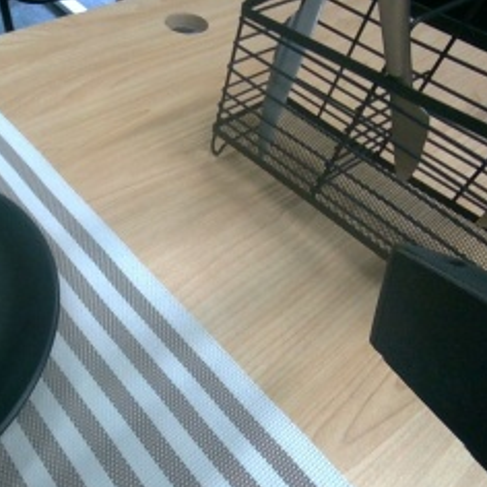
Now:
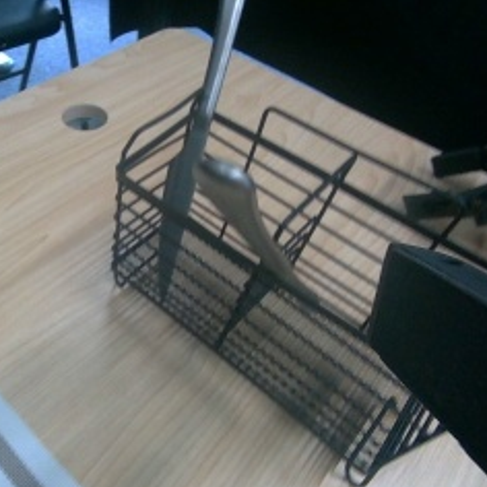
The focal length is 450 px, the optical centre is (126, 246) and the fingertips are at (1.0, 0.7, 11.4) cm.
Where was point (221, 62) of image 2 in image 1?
out of view
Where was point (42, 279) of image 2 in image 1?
[143, 141]
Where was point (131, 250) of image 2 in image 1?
[234, 116]
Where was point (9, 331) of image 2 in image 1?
[112, 175]
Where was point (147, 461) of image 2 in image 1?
[235, 286]
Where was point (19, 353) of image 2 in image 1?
[121, 193]
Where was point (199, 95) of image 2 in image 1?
out of view
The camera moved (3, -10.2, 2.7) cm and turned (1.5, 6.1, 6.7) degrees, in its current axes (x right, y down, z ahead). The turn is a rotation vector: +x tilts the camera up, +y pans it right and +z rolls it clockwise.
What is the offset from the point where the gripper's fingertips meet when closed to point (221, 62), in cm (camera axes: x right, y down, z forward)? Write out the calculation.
Match in image 1: out of view, so can't triangulate
Estimated depth ≈ 26.5 cm
Right of the camera = (x - centre x) · depth / focal length = (221 - 126) · 26.5 / 450 = 5.6 cm
Down from the camera = (y - centre y) · depth / focal length = (62 - 246) · 26.5 / 450 = -10.8 cm
Offset = (right, down, depth) - fingertips = (5.6, -10.8, 26.5) - (1.0, 0.7, 11.4) = (4.6, -11.5, 15.1) cm
Would closing now pinch that exact spot? no
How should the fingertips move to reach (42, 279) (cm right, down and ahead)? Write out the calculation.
Match in image 1: (143, 141)
Lens distortion: small
With the camera's turn undone = (143, 141) rotated by (-1.5, -6.1, -6.7) degrees = (84, 155)
Disparity in y = 155 - 279 = -124 px
Pixels from centre = 155 - 246 = -91 px
Depth = (focal length · move down - pixels from centre · move ahead) / disparity = (450 · (-10.2) - (-91) · 2.7) / (-124) = (-4590 - (-245.7)) / (-124) = -4344.3 / (-124) = 35.0 cm
Right of the camera = (x - centre x) · depth / focal length = (42 - 126) · 35.0 / 450 = -6.5 cm
Down from the camera = (y - centre y) · depth / focal length = (279 - 246) · 35.0 / 450 = 2.6 cm
Offset = (right, down, depth) - fingertips = (-6.5, 2.6, 35.0) - (1.0, 0.7, 11.4) = (-7.5, 1.9, 23.6) cm
Would closing now pinch that exact spot? no
